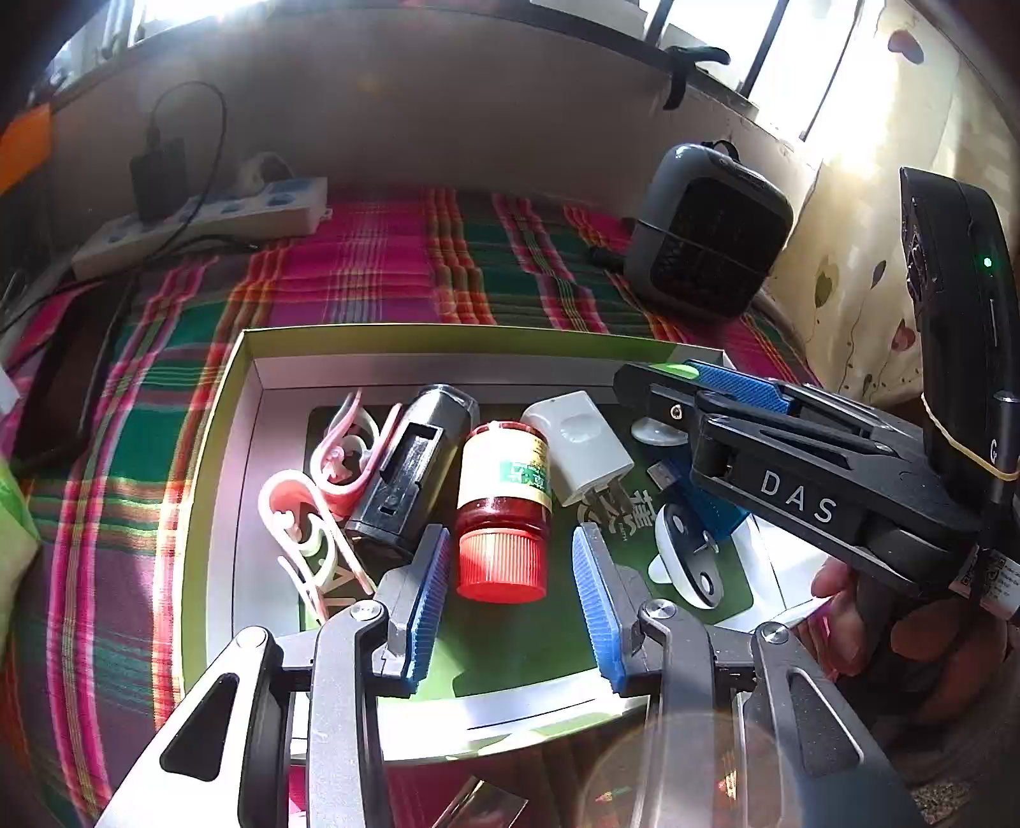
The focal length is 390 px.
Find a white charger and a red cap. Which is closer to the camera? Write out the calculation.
White charger: at (577, 446), depth ~ 14.8 cm
Red cap: at (503, 566), depth ~ 10.6 cm
Depths: 10.6 < 14.8
Answer: red cap
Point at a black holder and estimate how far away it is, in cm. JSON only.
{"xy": [408, 472], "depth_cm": 12.4}
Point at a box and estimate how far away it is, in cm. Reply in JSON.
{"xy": [224, 408], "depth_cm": 11.0}
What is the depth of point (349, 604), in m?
0.112
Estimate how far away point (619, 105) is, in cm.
28.0
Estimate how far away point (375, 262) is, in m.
0.230
